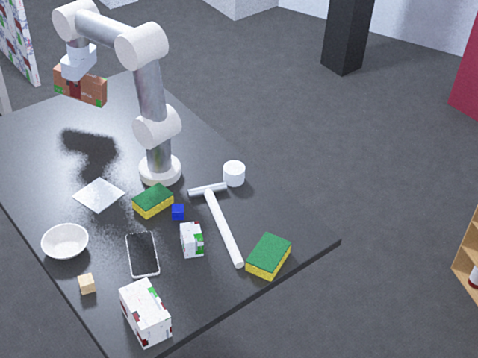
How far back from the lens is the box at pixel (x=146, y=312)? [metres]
1.34 meters from the camera.

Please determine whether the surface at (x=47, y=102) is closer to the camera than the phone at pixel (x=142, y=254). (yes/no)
no

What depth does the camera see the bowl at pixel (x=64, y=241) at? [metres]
Looks like 1.58 meters.

